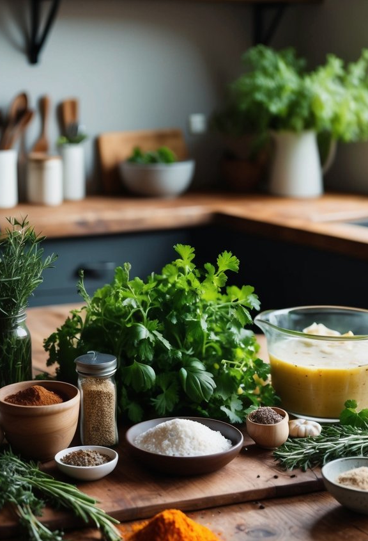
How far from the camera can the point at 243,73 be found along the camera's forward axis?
12.8ft

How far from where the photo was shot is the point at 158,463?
113cm

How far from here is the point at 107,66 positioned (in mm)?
3594

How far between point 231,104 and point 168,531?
9.58 feet

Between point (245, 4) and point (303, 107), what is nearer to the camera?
point (303, 107)

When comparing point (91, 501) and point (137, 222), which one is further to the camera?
point (137, 222)

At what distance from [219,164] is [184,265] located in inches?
105

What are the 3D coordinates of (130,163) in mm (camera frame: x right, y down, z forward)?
(-215, -425, 3465)

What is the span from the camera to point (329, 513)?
1081 millimetres

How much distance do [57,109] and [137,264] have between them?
827 mm

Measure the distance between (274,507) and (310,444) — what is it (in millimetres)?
137

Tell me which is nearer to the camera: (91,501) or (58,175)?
(91,501)

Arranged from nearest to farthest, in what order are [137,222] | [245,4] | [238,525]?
[238,525] < [137,222] < [245,4]

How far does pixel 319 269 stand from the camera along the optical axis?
278cm

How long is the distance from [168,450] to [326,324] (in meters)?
0.44

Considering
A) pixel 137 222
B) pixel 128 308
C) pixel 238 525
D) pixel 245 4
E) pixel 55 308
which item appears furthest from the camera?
pixel 245 4

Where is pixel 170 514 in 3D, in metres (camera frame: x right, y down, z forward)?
(-0.02, 0.28, 1.01)

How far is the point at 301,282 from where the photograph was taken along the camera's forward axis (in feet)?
9.41

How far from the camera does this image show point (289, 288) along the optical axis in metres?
2.92

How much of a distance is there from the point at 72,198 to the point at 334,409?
228 centimetres

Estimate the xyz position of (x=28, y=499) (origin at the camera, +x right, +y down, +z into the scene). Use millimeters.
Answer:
(-185, 271, 1052)

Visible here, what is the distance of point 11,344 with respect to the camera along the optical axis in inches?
50.7

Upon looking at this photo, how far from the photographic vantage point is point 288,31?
3929 millimetres
